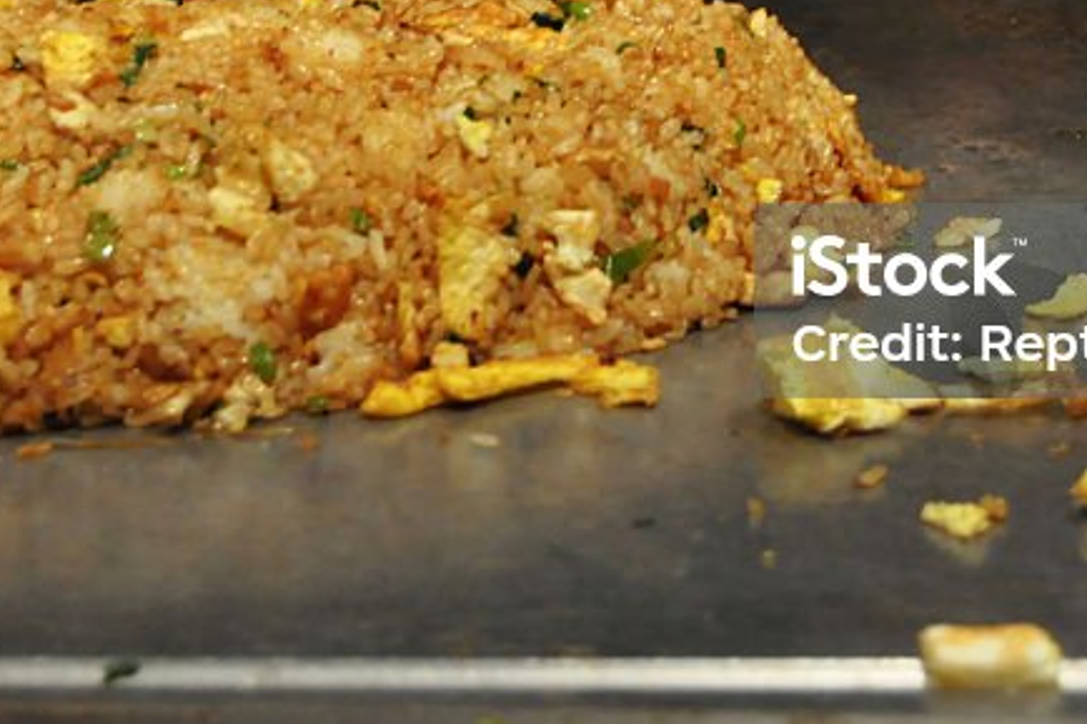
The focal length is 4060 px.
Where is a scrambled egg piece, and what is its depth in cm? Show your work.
Location: (514, 382)
Edges: (364, 399), (659, 374)
Size in pixels = sqrt((659 - 364)^2 + (399 - 374)^2) = 296 px
Physical size: about 6.5 cm
Depth = focal length * physical size / size in pixels = 4060 * 6.5 / 296 = 89.2 cm
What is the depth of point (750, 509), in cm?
84.7
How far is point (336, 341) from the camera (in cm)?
89.2
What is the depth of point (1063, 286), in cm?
91.4
